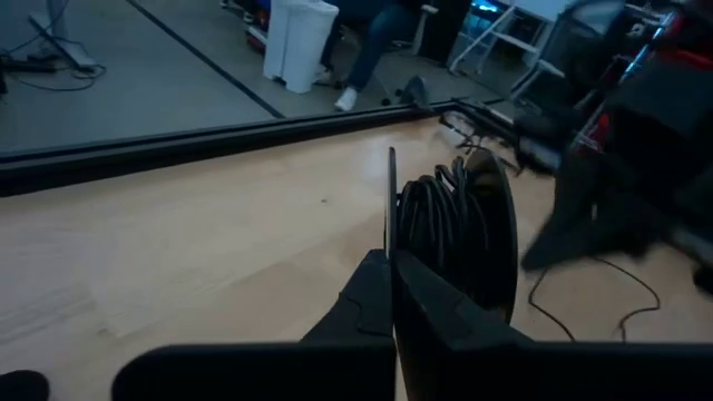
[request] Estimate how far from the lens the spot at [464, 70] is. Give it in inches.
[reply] Approx. 178.2 inches
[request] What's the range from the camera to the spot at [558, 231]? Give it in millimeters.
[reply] Approx. 240 millimeters
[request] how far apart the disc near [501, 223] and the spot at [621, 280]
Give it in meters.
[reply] Approx. 0.352 meters
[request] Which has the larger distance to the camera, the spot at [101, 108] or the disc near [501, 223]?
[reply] The spot at [101, 108]
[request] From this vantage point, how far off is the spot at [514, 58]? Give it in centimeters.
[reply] Approx. 445.7 centimeters
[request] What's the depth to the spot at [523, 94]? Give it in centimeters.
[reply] Approx. 310.9 centimeters
